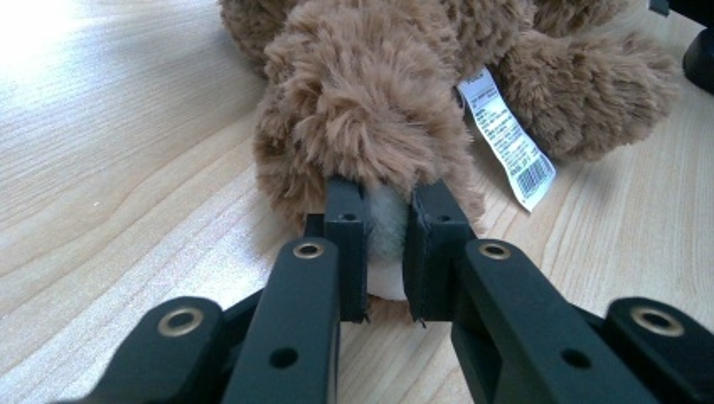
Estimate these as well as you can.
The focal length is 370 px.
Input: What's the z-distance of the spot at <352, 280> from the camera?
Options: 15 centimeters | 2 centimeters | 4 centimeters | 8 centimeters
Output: 8 centimeters
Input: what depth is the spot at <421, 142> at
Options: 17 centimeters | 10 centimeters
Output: 10 centimeters
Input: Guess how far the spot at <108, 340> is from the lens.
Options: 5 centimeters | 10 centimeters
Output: 10 centimeters
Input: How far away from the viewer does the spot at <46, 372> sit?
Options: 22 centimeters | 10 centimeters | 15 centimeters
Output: 10 centimeters
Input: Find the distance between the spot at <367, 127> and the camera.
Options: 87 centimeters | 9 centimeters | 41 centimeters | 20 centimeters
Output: 9 centimeters
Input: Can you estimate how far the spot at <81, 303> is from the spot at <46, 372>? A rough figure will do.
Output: 2 centimeters
